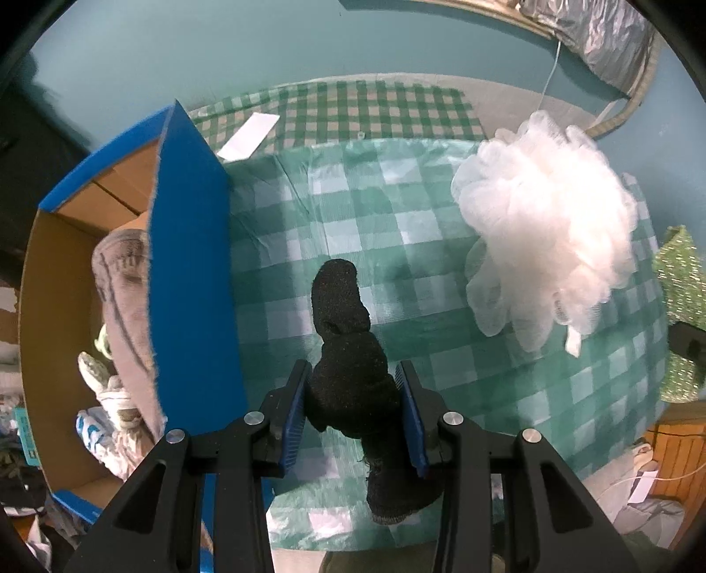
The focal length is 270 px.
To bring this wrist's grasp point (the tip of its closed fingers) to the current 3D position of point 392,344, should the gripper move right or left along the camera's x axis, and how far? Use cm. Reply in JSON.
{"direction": "right", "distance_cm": 3.1}

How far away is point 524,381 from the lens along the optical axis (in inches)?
7.44

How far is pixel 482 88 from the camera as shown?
62.4 cm

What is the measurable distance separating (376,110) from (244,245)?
0.665m

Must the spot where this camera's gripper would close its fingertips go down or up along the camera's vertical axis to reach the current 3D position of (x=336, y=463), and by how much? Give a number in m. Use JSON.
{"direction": "down", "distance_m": 0.095}

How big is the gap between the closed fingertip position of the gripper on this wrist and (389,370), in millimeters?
74

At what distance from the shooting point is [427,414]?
81 millimetres

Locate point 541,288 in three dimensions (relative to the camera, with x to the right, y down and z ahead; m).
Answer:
(0.122, -0.006, 0.143)

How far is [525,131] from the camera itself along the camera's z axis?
0.130m

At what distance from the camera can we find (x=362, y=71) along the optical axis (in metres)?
0.601

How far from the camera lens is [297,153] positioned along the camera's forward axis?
234 millimetres

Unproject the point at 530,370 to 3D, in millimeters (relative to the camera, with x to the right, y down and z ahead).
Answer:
(155, 64, 191)

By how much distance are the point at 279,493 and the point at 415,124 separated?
82.6 cm

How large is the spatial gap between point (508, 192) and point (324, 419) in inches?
6.22

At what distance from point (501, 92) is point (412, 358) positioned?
99.2 cm

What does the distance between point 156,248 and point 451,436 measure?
14.9cm

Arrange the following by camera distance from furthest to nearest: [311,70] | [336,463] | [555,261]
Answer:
1. [311,70]
2. [336,463]
3. [555,261]

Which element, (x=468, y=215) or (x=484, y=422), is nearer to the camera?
(x=468, y=215)

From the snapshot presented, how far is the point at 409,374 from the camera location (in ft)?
0.342

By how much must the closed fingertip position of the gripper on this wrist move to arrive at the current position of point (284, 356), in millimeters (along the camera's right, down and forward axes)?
(-51, 11, 70)

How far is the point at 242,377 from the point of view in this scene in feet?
0.648

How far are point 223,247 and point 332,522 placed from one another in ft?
0.829

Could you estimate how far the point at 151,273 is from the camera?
103mm

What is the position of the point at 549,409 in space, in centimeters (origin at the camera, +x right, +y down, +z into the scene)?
(18.0, 10.2, 18.2)

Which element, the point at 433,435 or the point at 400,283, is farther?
the point at 400,283

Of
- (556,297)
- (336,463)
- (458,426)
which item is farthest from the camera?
(336,463)

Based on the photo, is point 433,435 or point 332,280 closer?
point 433,435
